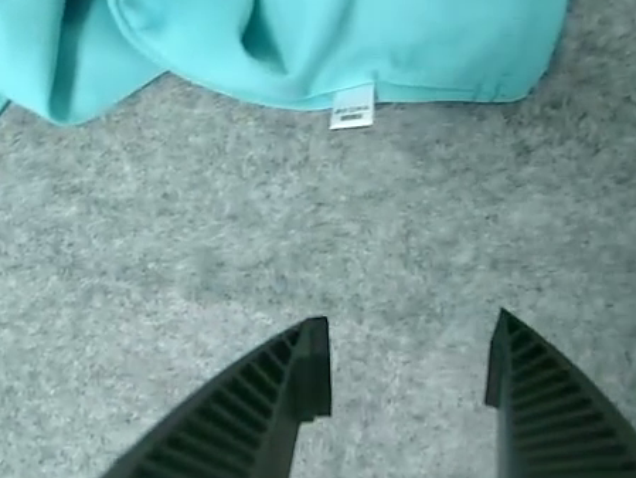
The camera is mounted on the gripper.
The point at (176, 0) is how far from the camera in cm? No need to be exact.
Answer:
19 cm
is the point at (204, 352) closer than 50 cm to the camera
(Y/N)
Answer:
Y
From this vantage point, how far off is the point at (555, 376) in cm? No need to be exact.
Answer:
11 cm
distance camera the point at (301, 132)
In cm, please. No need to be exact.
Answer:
22 cm
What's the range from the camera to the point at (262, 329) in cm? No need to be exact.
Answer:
23 cm
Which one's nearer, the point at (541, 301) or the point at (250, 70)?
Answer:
the point at (250, 70)
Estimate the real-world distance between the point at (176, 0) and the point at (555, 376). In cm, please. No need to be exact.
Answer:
14 cm
